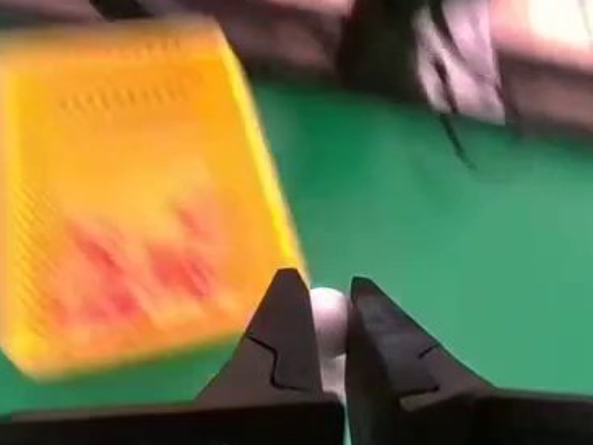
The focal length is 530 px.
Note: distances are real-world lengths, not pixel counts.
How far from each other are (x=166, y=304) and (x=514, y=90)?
26.4 cm

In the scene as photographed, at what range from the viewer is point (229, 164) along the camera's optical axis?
269 millimetres

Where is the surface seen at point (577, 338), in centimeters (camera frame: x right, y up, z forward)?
(14.8, -6.1, 28.3)

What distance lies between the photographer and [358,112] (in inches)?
13.21

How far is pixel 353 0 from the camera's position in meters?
0.320

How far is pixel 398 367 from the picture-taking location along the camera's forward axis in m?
0.067

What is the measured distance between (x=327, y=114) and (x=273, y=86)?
39mm

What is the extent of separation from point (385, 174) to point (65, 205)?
179 millimetres

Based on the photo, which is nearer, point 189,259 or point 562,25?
point 189,259

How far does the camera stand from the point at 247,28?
0.330 m

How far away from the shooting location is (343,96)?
13.40 inches

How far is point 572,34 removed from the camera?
1.305 feet

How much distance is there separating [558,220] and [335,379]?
0.275m

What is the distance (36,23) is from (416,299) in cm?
27.5

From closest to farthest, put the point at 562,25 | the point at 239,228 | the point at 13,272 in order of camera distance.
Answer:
the point at 13,272 < the point at 239,228 < the point at 562,25

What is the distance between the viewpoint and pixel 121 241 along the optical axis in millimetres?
251

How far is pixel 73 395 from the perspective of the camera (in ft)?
0.739

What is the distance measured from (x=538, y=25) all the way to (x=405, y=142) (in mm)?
162

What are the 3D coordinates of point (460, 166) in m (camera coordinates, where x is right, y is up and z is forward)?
(0.101, 0.035, 0.327)

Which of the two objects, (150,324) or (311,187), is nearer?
(150,324)

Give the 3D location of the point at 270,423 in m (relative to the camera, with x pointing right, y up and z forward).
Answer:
(-0.002, -0.014, 0.036)

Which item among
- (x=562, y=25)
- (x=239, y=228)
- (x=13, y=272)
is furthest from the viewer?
(x=562, y=25)
